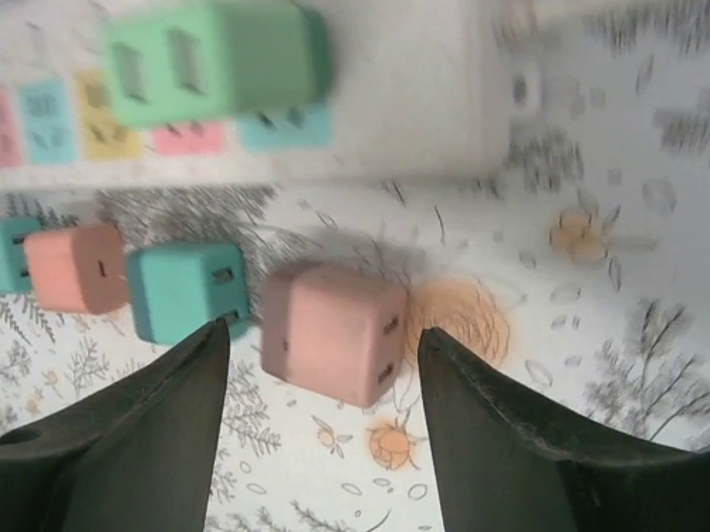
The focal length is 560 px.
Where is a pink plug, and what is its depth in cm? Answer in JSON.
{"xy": [334, 329], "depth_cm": 18.2}
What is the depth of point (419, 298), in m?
0.193
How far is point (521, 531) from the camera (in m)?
0.069
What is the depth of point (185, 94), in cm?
12.4
